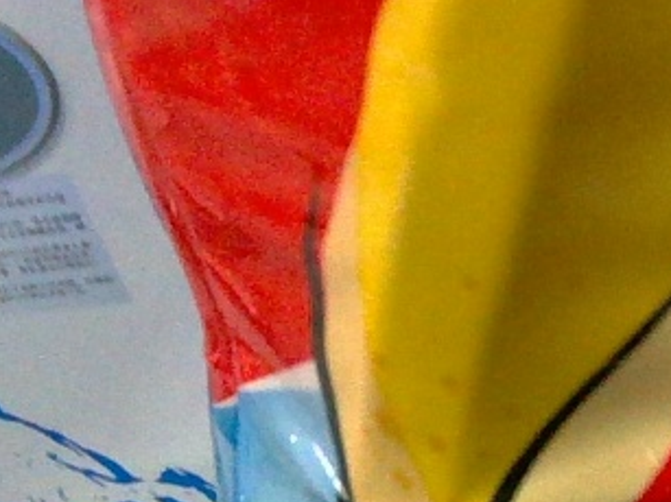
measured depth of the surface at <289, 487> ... 2.6 in.
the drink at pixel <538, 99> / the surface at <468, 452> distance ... 1.0 in.
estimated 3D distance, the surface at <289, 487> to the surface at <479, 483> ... 0.6 in.
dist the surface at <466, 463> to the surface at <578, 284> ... 0.6 in.
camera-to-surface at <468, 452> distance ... 2.4 in.
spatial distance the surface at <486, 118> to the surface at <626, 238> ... 0.5 in.
